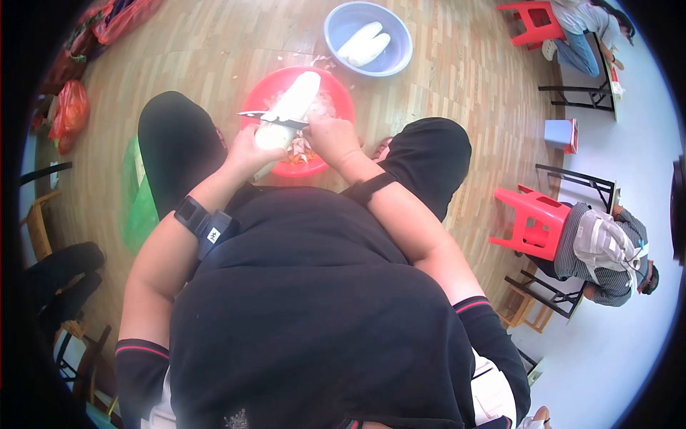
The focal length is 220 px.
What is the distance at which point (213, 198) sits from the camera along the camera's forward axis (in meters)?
0.245

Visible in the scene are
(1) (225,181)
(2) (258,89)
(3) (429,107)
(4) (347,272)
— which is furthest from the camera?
(3) (429,107)

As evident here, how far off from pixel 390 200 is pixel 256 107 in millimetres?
480

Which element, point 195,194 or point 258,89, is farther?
point 258,89

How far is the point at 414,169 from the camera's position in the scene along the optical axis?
0.369 meters

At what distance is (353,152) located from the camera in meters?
0.348

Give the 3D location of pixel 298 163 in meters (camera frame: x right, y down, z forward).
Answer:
(-0.170, -0.144, 0.647)

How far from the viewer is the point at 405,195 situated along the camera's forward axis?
32.2cm

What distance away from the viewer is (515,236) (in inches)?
38.96

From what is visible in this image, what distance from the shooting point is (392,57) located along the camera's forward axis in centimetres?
63.9

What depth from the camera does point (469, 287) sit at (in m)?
0.230

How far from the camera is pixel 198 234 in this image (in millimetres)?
225

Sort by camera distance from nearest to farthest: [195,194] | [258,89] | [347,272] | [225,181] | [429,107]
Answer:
[347,272] < [195,194] < [225,181] < [258,89] < [429,107]

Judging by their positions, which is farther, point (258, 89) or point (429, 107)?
point (429, 107)

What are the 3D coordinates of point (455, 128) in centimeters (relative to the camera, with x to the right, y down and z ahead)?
(19.2, -15.7, 36.7)

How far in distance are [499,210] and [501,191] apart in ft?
0.572

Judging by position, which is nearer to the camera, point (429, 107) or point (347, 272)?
point (347, 272)

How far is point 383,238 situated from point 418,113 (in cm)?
68.4

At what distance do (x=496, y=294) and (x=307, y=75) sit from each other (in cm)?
192.8

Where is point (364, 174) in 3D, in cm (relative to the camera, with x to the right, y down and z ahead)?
(1.5, -5.5, 33.5)

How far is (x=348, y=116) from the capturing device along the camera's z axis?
616 millimetres

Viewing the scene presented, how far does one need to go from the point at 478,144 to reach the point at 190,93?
4.087 feet

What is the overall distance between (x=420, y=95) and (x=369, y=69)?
0.231 metres
